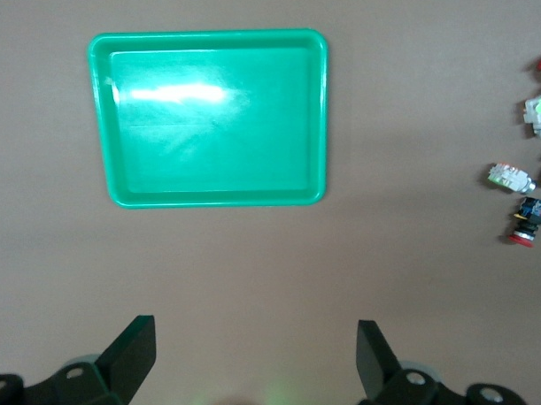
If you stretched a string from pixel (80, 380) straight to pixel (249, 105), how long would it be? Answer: 46.9 centimeters.
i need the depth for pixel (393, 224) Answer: 57.1 centimeters.
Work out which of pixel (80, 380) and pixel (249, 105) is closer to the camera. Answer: Pixel (80, 380).
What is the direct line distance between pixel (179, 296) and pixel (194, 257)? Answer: 8.1 centimeters.
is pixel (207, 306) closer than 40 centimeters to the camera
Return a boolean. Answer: False
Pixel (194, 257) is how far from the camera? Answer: 59.0 centimeters.
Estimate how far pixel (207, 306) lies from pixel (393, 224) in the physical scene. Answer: 35.6 centimeters.
